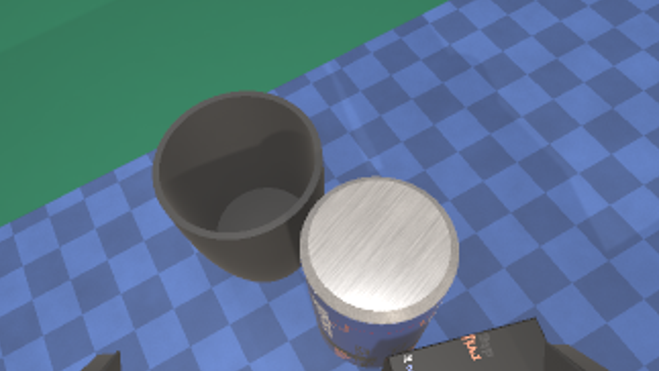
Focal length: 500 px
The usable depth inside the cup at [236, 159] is 9.2 cm.
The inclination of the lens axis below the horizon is 62°.
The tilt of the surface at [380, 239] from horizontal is 0°.
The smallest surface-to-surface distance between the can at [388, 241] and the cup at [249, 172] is 1.1 cm.
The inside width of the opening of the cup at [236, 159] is 8.2 cm.
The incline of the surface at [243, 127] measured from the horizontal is 88°.
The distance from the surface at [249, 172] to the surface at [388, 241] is 15.5 cm.
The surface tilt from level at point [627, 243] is 0°.
